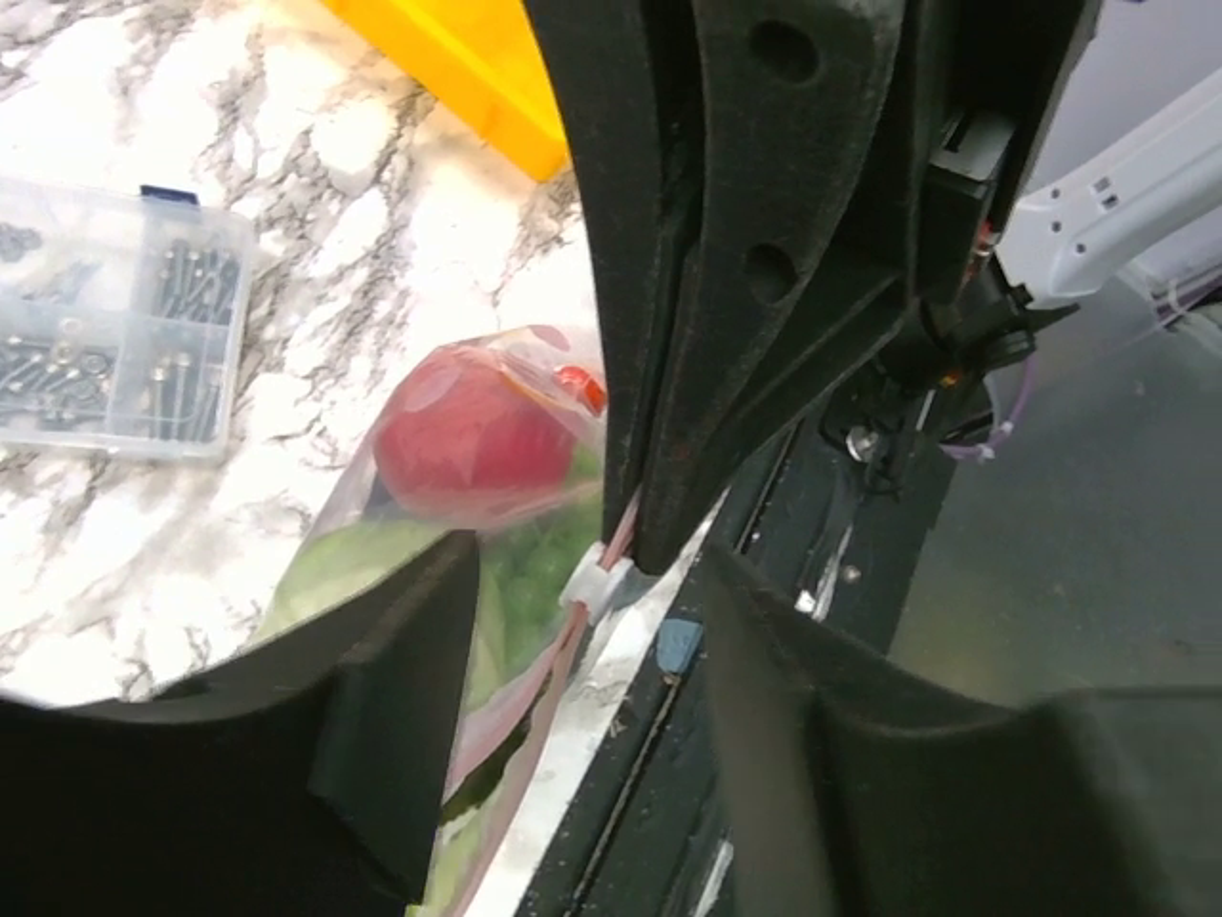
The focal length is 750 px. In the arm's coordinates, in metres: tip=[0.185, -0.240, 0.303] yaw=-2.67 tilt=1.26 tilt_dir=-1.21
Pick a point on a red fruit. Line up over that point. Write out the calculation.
Red fruit: at (468, 453)
Where the gripper would land: (583, 562)
Gap right in the image ~ -0.010 m
Gap up in the image ~ 0.062 m
Image right, in the arm's axes = (cos(yaw), sin(yaw)) = (cos(-2.67), sin(-2.67)) = (-0.891, -0.454)
Image up, in the arm's axes = (-sin(yaw), cos(yaw)) = (0.454, -0.891)
Move = gap right * image right + gap up * image up = -0.010 * (-0.891, -0.454) + 0.062 * (0.454, -0.891) = (0.037, -0.051) m
New position = tip + move = (0.185, -0.240) + (0.037, -0.051) = (0.222, -0.291) m
Length of the move = sqrt(0.037**2 + (-0.051)**2) = 0.063 m
Lined up already (within 0.02 m)? 0.063 >= 0.02, so no
